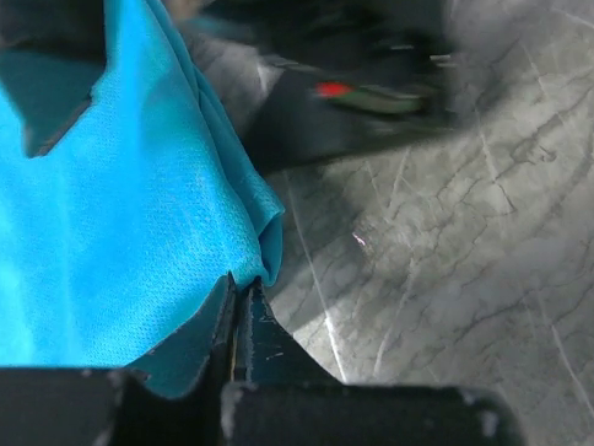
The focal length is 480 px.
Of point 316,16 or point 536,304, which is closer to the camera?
point 316,16

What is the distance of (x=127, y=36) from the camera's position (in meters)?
0.201

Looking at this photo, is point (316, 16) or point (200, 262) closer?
point (316, 16)

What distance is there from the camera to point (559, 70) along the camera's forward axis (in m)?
0.169

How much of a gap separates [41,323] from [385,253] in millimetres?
161

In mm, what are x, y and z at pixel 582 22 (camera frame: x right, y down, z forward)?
(95, -67, 167)

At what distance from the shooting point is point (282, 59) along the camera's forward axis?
98 mm

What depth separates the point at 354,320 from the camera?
188 mm

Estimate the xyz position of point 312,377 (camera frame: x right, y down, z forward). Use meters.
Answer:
(0.002, 0.025, 0.077)

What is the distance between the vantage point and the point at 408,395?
0.034 m

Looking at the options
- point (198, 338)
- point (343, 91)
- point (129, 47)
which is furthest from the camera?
point (129, 47)

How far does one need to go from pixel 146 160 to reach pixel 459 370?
144 millimetres

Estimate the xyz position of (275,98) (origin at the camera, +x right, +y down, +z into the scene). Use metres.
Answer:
(-0.009, -0.049, 0.190)

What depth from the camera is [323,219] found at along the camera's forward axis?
0.637ft

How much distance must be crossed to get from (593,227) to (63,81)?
0.163 m

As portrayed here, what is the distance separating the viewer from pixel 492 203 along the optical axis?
0.174 metres

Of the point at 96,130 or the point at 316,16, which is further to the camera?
the point at 96,130

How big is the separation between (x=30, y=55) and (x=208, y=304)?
0.066 m

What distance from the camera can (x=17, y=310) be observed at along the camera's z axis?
0.223m

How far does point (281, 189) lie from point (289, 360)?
0.402 feet

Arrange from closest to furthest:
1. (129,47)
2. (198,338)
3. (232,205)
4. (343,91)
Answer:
(198,338)
(343,91)
(232,205)
(129,47)

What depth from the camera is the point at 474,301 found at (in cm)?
17.4

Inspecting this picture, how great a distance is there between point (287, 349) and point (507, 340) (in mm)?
111
